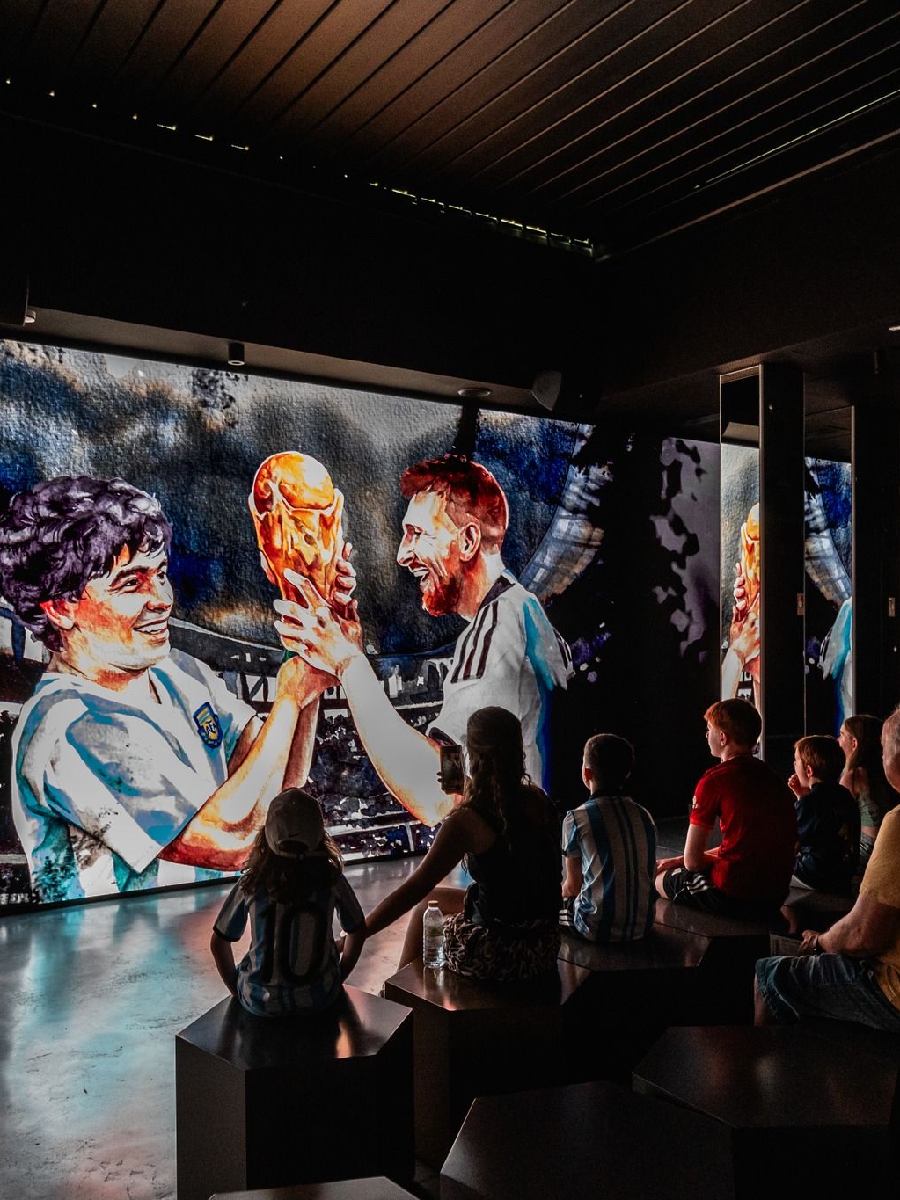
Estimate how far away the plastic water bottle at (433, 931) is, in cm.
324.0
